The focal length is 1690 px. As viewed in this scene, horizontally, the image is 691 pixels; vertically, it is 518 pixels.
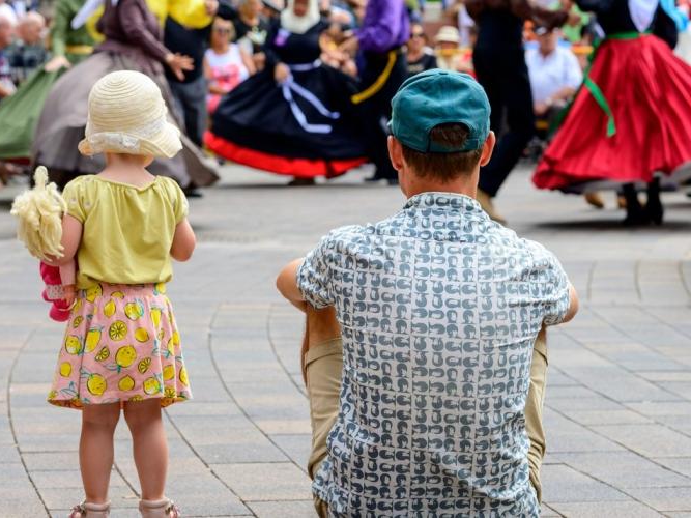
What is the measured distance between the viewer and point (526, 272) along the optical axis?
312 cm

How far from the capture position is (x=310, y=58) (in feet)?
51.7

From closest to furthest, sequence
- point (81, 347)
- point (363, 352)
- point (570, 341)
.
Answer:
1. point (363, 352)
2. point (81, 347)
3. point (570, 341)

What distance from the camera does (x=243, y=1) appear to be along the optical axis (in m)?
19.1

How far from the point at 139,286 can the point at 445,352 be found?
1196 millimetres

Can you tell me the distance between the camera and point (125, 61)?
10902 mm

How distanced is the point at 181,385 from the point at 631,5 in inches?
279

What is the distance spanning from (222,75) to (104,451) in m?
15.3

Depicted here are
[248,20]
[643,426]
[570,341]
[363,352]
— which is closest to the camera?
[363,352]

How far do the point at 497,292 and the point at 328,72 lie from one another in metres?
12.9

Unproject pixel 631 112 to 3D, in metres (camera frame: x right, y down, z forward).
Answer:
(1.82, -0.93, 10.75)

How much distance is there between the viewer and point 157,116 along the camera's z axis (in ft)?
13.3

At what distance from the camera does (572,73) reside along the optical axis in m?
17.5

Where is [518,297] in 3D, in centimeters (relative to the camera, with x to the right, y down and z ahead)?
(32, 7, 309)

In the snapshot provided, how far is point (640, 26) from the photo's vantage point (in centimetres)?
1068

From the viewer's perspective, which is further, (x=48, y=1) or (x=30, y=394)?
(x=48, y=1)

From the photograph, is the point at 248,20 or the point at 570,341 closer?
the point at 570,341

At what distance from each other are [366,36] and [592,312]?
26.9ft

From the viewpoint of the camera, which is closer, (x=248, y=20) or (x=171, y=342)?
(x=171, y=342)

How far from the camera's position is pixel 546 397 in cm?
567

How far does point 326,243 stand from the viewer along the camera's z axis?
124 inches

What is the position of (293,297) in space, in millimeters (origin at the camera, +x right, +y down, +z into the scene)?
(-101, 76, 3298)

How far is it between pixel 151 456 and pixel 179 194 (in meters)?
0.64
